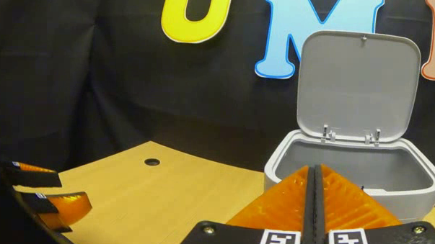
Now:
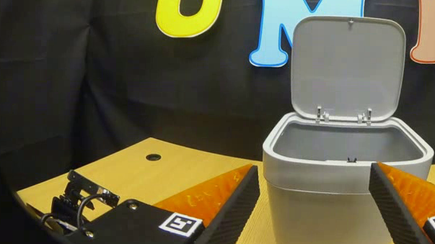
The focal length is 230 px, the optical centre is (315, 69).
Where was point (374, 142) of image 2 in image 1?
[381, 163]
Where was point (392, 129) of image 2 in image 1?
[400, 151]
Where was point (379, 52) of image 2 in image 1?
[391, 70]
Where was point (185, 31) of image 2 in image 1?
[190, 36]
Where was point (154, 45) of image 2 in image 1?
[158, 49]
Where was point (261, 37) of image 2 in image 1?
[268, 46]
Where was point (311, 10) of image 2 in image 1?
[321, 21]
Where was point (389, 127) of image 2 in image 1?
[398, 149]
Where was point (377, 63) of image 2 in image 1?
[389, 82]
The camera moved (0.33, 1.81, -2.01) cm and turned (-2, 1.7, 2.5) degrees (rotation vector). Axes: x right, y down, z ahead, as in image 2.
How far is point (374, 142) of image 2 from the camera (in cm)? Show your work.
Match in image 1: (381, 163)
Lens distortion: too large to triangulate
Estimated depth: about 39.9 cm
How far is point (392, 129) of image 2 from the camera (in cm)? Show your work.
Match in image 1: (400, 151)
Lens distortion: too large to triangulate
Estimated depth: about 38.0 cm
